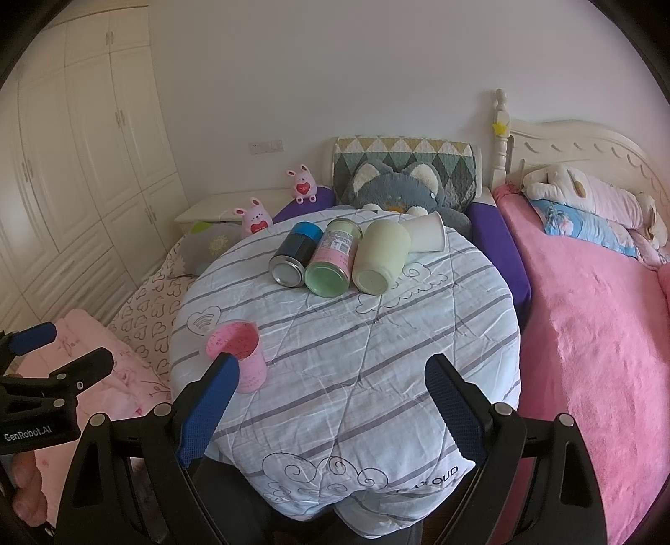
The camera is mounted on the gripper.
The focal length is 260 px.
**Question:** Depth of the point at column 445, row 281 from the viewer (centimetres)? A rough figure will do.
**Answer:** 38 centimetres

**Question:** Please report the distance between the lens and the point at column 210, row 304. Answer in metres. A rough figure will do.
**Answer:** 0.40 metres

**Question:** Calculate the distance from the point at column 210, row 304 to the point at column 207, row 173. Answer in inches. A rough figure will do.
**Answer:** 67 inches

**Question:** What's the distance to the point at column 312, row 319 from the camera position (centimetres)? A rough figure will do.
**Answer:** 36 centimetres

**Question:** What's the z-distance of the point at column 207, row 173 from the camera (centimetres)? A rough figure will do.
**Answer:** 166 centimetres

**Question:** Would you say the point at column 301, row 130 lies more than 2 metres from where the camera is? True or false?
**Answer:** False

